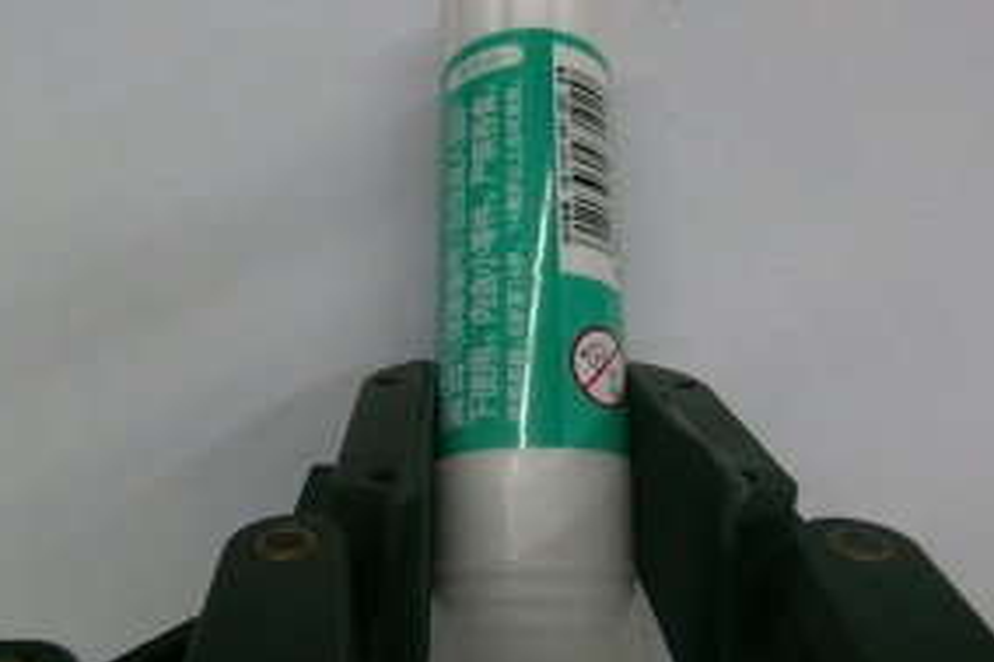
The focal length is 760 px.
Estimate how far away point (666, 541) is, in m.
0.08
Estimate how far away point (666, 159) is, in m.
0.13
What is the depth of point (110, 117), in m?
0.12
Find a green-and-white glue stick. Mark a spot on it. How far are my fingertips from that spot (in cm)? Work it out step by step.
Where the fingertips would meet: at (544, 434), depth ≈ 11.2 cm
Green-and-white glue stick: at (530, 264), depth ≈ 8.3 cm
Ahead = object depth - fingertip depth = 8.3 - 11.2 = -2.9 cm
Right of the fingertips ≈ -0.4 cm
Down from the fingertips ≈ -1.9 cm
Total distance = √(ahead² + right² + down²) = √((-2.9)² + (-0.4)² + (-1.9)²) = 3.5 cm
